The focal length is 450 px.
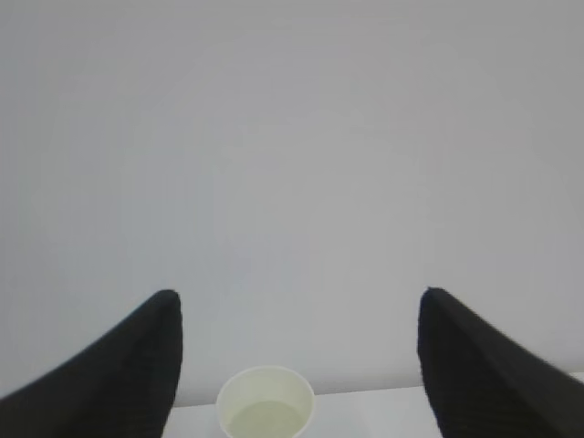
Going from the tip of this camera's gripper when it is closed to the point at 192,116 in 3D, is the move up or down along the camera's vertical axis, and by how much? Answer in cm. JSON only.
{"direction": "up", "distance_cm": 11.3}

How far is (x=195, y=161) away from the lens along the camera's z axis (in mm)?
436

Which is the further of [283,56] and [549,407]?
[283,56]

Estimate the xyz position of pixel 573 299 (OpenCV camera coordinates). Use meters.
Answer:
(0.342, 0.116, 0.551)

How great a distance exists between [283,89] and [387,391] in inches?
14.92

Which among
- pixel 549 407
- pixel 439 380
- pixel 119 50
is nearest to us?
pixel 549 407

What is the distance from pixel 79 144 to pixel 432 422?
0.470 m

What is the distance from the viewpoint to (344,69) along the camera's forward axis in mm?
418

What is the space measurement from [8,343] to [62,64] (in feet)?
1.007

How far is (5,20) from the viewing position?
0.372 metres

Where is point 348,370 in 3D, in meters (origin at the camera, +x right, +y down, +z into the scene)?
(0.070, 0.207, 0.560)

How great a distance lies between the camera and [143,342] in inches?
3.69

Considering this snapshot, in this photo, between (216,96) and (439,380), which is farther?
(216,96)

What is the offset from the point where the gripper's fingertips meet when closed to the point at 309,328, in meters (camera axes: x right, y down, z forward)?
(0.019, 0.114, 0.406)

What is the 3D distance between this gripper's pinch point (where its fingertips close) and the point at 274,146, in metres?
0.330

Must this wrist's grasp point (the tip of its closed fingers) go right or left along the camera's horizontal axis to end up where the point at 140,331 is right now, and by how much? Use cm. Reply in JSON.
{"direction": "left", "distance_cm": 3.4}

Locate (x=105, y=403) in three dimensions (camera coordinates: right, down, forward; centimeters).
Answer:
(-3.1, 3.4, 7.6)

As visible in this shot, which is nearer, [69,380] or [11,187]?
[69,380]

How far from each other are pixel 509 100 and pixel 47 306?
0.516 m

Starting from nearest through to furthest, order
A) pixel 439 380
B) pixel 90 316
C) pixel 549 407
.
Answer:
pixel 549 407 < pixel 439 380 < pixel 90 316

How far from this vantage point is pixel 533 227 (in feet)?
1.660

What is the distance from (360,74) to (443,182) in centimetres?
14.8

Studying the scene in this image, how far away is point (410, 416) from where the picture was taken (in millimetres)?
514

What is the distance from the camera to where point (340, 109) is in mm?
432

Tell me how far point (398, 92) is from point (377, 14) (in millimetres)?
73

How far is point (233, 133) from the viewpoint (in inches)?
16.87

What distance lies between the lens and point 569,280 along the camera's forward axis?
1.768ft
